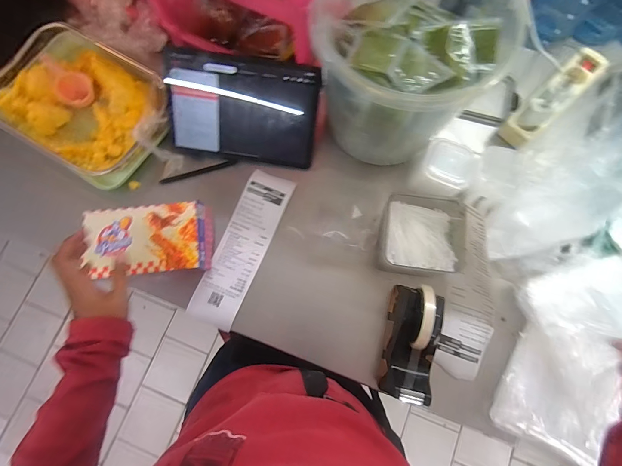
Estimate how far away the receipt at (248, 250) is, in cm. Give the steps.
Edge pixels: (275, 176), (206, 322)
Actual size across the line of sight ≈ 27.4 cm
Apparent size = √((275 - 206)² + (322 - 176)²) = 161 px
Focal length ≈ 320 px
Depth = focal length · actual size / apparent size = 320 · 27.4 / 161 = 54.5 cm
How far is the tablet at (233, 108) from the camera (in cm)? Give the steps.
Edge pixels: (163, 80), (319, 103)
Actual size across the line of sight ≈ 26.4 cm
Apparent size = √((319 - 163)² + (103 - 80)²) = 158 px
Depth = focal length · actual size / apparent size = 320 · 26.4 / 158 = 53.5 cm
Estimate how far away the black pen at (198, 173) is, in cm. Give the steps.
Edge pixels: (159, 183), (237, 160)
Actual size across the line of sight ≈ 14.7 cm
Apparent size = √((237 - 159)² + (183 - 160)²) = 81 px
Depth = focal length · actual size / apparent size = 320 · 14.7 / 81 = 58.1 cm
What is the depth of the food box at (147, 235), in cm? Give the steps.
Edge pixels: (86, 244), (213, 232)
Actual size across the line of sight ≈ 20.7 cm
Apparent size = √((213 - 86)² + (244 - 232)²) = 128 px
Depth = focal length · actual size / apparent size = 320 · 20.7 / 128 = 51.8 cm
